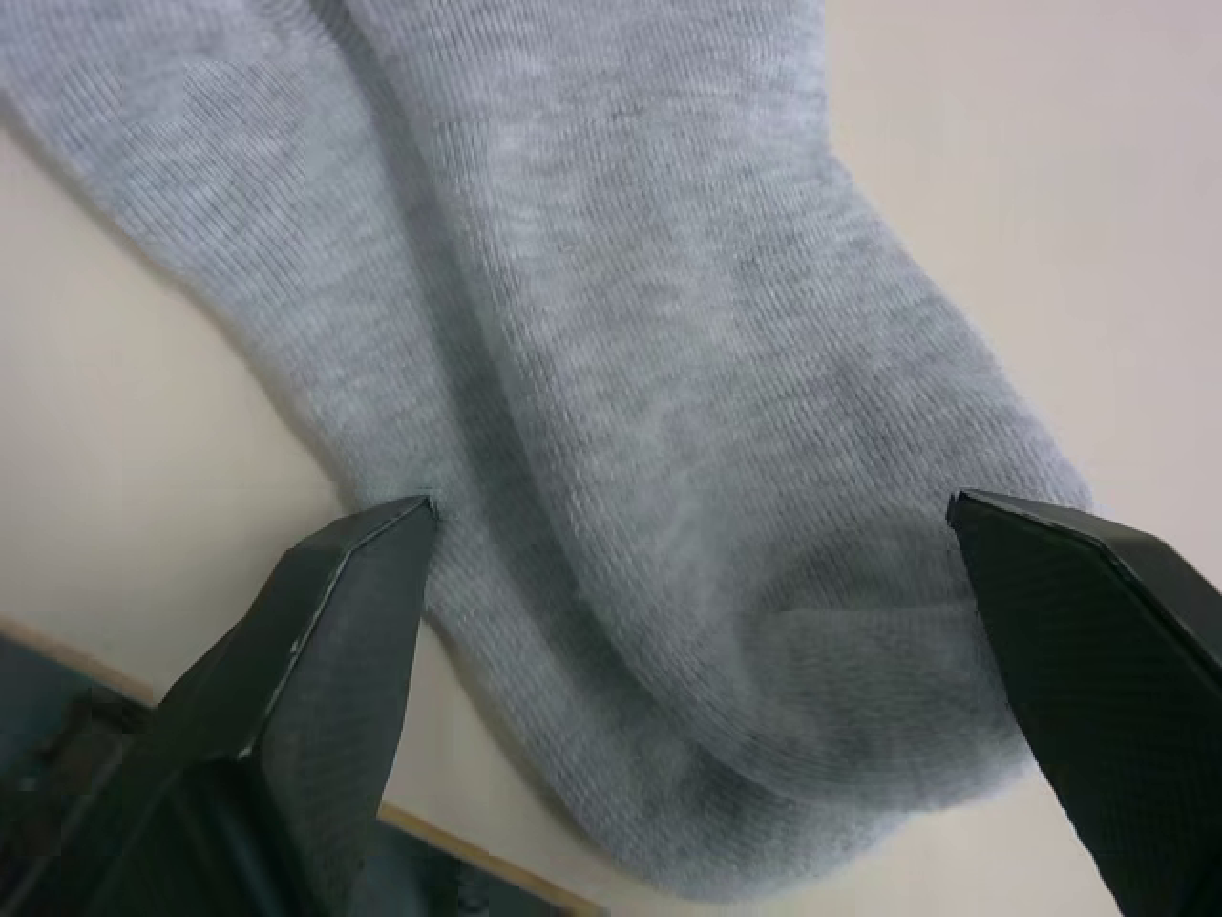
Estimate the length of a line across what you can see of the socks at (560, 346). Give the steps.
Real span ≈ 8.8 cm
Opposite edges: (360, 507), (826, 133)
Apparent span = sqrt((826 - 360)^2 + (507 - 133)^2) = 598 px
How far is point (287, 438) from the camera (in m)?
0.102
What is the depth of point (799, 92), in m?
0.112
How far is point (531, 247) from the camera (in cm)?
9.6
